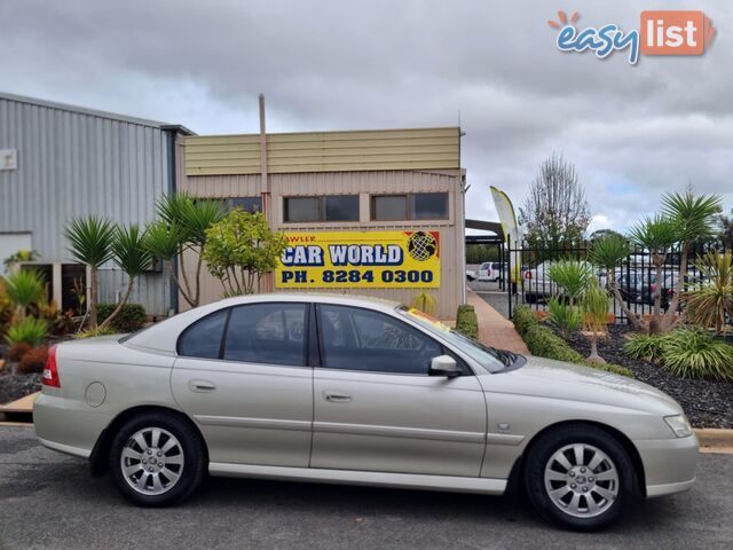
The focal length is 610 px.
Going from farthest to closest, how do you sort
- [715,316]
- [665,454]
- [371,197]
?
[371,197] → [715,316] → [665,454]

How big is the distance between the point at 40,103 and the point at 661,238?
12852 mm

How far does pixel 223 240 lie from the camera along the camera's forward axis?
8.74 m

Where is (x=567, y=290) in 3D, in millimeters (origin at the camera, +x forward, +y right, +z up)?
(9523, 3164, -243)

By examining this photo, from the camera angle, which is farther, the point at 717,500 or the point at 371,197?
the point at 371,197

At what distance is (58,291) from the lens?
505 inches

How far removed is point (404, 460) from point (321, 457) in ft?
1.84

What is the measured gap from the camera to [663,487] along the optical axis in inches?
151

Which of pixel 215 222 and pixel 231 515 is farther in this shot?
pixel 215 222

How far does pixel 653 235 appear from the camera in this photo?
9.59 m

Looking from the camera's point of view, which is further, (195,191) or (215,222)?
(195,191)

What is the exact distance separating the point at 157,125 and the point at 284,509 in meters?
11.1

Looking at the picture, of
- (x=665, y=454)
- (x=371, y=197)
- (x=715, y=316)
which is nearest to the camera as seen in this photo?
(x=665, y=454)

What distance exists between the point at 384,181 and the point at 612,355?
6037 mm

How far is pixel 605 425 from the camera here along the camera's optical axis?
3873 mm

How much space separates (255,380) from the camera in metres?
4.10

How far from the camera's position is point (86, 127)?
13.4 metres

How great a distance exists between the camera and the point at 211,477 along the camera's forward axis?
4.74 meters

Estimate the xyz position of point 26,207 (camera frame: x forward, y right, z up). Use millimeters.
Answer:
(13641, -7656, 1511)

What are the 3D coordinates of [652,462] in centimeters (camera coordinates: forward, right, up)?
(382, 180, -118)

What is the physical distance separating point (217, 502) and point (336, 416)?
1131 millimetres

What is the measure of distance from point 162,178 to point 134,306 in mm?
2918

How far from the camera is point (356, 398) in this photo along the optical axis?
3.98 m
